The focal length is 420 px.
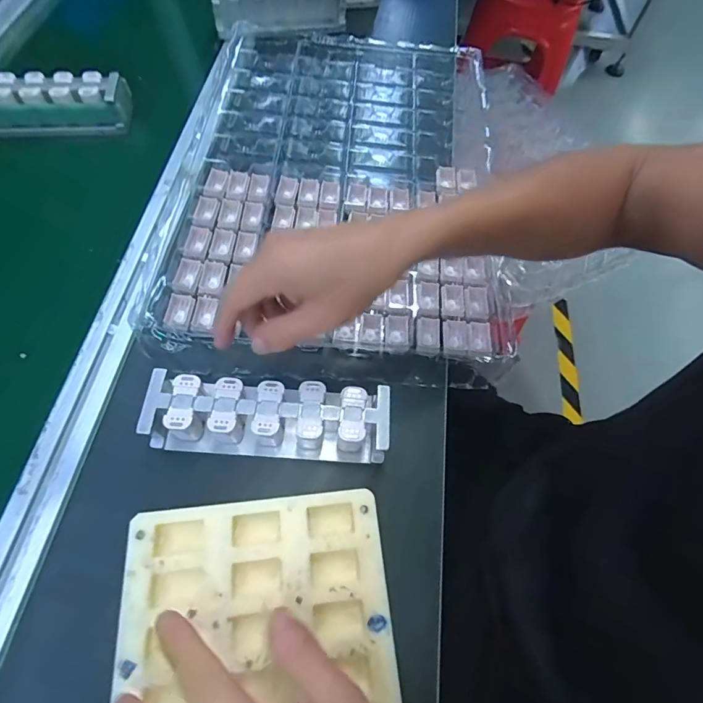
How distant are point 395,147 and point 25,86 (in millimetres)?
450

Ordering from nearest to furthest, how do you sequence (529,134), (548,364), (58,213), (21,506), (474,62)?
(21,506) → (58,213) → (474,62) → (529,134) → (548,364)

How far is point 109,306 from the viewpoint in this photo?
407mm

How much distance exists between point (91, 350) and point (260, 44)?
511 mm

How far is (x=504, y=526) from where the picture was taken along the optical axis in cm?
37.9

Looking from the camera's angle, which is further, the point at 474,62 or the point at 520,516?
the point at 474,62

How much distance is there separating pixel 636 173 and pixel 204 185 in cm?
41.0

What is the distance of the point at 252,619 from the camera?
0.945 ft

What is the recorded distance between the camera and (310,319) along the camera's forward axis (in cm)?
28.9

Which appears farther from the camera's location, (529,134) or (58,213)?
(529,134)

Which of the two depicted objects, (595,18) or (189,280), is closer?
(189,280)

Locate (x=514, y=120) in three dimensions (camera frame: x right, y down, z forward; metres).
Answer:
(0.340, -0.480, 0.881)

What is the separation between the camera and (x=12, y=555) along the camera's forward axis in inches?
12.18

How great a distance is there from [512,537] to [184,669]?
0.881 feet

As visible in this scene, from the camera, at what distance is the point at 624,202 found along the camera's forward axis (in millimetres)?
320

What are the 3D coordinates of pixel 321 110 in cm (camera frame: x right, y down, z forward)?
(-3.9, -31.5, 55.4)

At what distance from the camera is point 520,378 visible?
4.146 ft

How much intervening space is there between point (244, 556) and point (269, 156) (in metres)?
0.44

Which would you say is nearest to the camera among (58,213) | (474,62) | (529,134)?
(58,213)

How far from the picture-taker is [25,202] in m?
0.49

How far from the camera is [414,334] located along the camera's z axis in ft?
1.33

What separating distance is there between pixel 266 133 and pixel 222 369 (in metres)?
0.33

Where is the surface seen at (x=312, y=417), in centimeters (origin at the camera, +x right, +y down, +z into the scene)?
(-3.0, 5.2, 32.9)
